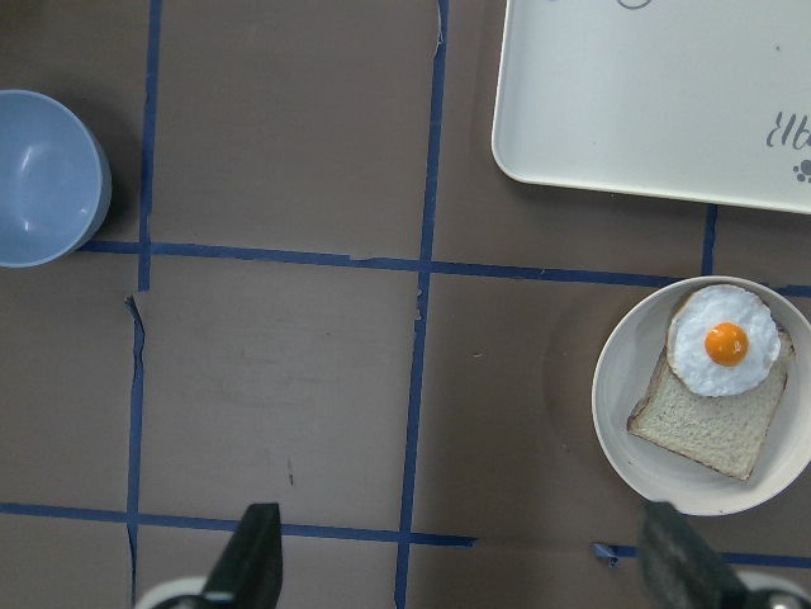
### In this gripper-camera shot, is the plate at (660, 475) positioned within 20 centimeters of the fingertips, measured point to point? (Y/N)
N

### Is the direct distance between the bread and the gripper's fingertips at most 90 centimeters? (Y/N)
Y

